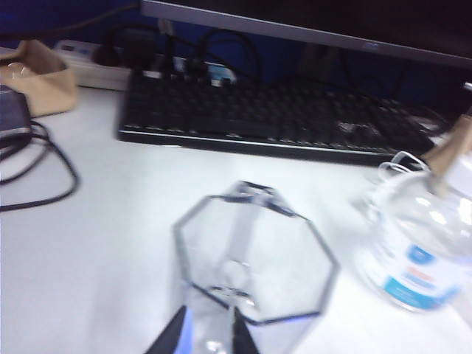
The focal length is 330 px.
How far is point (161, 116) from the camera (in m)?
0.40
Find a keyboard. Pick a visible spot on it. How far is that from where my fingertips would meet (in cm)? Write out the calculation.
Where the fingertips would meet: at (209, 312), depth ≈ 9.5 cm
Keyboard: at (308, 122), depth ≈ 45.6 cm
Ahead = object depth - fingertip depth = 45.6 - 9.5 = 36.1 cm
Right of the fingertips ≈ 10.0 cm
Down from the fingertips ≈ -11.4 cm
Total distance = √(ahead² + right² + down²) = √(36.1² + 10.0² + (-11.4)²) = 39.2 cm
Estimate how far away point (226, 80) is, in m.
0.49
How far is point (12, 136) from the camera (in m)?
0.34
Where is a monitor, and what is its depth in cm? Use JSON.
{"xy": [420, 29], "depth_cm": 48.4}
